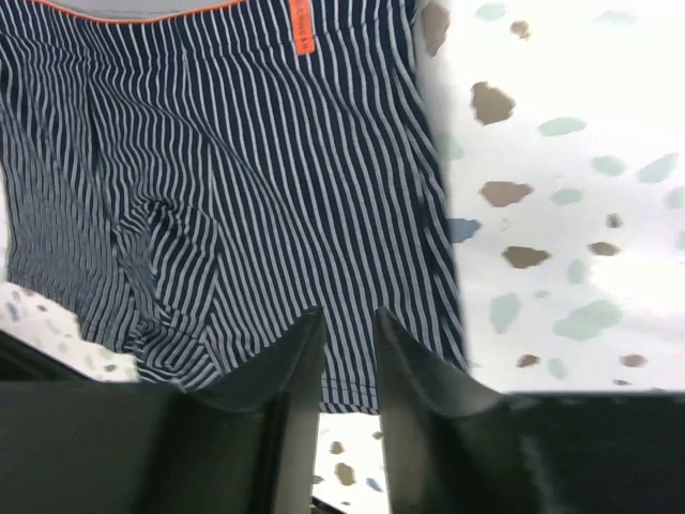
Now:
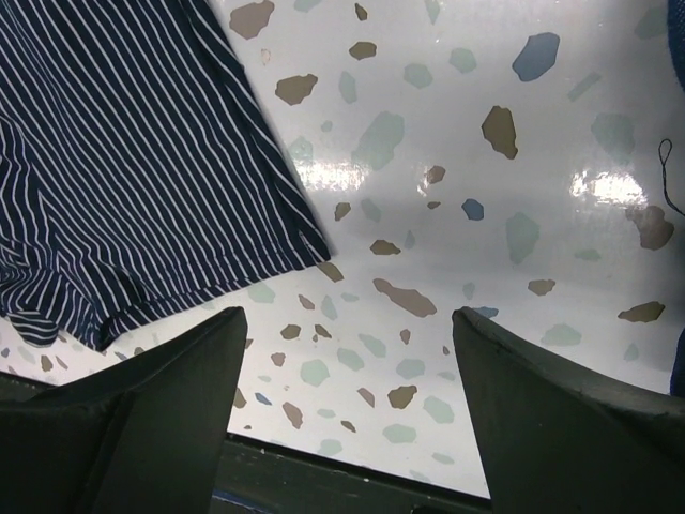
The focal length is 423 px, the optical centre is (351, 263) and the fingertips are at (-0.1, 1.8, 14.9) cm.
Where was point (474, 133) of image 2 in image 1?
out of view
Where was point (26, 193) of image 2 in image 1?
[203, 278]
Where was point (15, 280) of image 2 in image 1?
[156, 334]
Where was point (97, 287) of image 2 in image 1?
[235, 369]
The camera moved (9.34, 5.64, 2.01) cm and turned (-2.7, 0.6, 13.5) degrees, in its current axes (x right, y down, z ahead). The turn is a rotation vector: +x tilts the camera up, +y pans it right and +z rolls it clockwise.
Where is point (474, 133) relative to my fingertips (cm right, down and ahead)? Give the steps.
Match in image 1: out of view, so can't triangulate
Depth by eye: about 15.6 cm
Right of the camera = (x - centre x) * depth / focal length = (474 - 351) * 15.6 / 423 = 4.5 cm
Down from the camera = (y - centre y) * depth / focal length = (133 - 263) * 15.6 / 423 = -4.8 cm
Offset = (right, down, depth) - fingertips = (4.5, -4.8, 15.6) - (-0.1, 1.8, 14.9) = (4.6, -6.6, 0.7) cm
Between the fingers? no
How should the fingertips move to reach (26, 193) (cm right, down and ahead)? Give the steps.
Match in image 1: (203, 278)
Lens distortion: small
Corrected for the turn = (203, 278) rotated by (2.7, -0.6, -13.5) degrees = (204, 293)
Disparity in x = 204 - 26 = 178 px
Pixels from centre = 204 - 351 = -147 px
Depth = (focal length * move right - pixels from centre * move ahead) / disparity = (423 * 9.34 - (-147) * 2.01) / 178 = (3950.82 - (-295.47)) / 178 = 4246.29 / 178 = 23.9 cm
Right of the camera: about -18.7 cm
Down from the camera: about -4.0 cm
Offset = (right, down, depth) - fingertips = (-18.7, -4.0, 23.9) - (-0.1, 1.8, 14.9) = (-18.6, -5.8, 9.0) cm
Between the fingers? no
